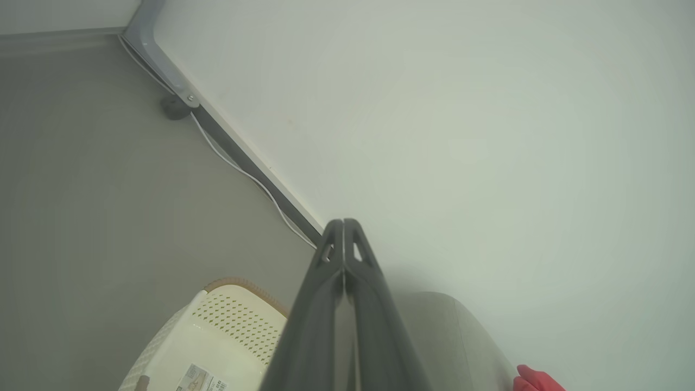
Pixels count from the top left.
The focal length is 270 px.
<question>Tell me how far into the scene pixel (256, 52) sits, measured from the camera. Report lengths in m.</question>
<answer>0.608 meters</answer>
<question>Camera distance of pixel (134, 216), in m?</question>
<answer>0.491 meters</answer>
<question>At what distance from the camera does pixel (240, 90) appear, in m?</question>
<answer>0.666 meters</answer>
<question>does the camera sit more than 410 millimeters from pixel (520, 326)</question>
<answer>Yep</answer>
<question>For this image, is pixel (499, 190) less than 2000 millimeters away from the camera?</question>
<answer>Yep</answer>
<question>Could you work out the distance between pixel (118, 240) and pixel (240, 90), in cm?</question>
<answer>43.4 centimeters</answer>
